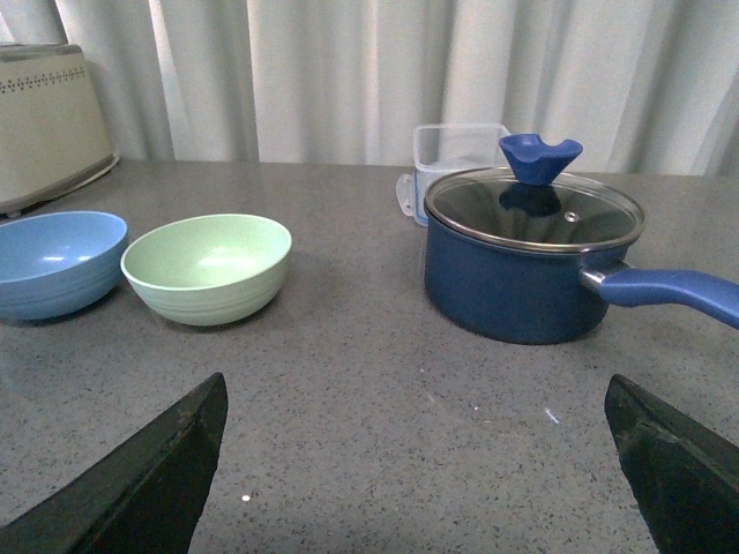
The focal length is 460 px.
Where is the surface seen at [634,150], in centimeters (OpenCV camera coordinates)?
(43.5, -21.8, 75.0)

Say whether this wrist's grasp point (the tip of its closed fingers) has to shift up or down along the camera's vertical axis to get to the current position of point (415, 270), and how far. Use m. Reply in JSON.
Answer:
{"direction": "up", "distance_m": 0.035}

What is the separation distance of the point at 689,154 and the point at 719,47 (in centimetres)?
14.8

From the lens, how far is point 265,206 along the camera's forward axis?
61.6cm

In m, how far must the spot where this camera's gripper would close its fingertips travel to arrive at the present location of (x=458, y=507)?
0.18

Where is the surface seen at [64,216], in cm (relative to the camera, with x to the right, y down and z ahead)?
(-30.3, -6.6, 45.1)

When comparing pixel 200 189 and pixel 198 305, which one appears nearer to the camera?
pixel 198 305

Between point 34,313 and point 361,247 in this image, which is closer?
point 34,313

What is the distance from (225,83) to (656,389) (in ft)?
2.39

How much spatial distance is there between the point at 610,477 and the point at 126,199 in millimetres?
656

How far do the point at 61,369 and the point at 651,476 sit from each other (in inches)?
14.90

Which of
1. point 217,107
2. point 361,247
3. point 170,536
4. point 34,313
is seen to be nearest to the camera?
point 170,536

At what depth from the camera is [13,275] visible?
42.0 centimetres

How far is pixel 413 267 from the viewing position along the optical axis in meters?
0.47

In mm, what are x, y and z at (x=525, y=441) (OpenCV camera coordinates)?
(96, 97, 281)

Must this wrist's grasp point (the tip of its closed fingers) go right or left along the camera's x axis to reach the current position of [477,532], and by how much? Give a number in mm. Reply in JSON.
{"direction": "right", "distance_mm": 46}

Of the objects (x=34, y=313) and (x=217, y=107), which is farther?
(x=217, y=107)

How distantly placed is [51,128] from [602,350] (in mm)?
724

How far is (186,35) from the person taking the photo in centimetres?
68.7

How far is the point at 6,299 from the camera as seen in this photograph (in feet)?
1.13

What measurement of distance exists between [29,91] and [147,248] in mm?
378

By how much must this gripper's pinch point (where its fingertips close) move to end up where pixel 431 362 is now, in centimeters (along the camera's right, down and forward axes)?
(3.8, 3.7, 24.2)

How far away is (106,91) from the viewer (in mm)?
743

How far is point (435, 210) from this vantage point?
0.36 metres

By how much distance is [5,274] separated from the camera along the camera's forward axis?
0.42 metres

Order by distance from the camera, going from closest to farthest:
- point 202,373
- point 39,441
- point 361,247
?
point 39,441
point 202,373
point 361,247

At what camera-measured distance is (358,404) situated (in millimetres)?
307
